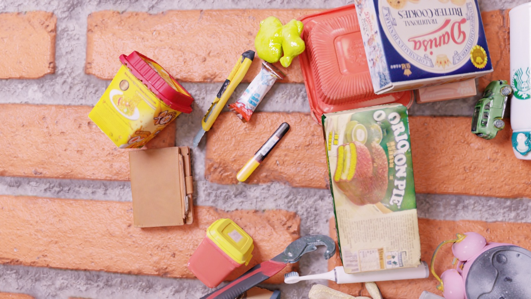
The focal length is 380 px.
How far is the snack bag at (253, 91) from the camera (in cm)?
62.2
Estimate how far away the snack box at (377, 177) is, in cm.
56.1
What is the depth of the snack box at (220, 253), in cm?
59.5
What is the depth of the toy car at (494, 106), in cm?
57.5
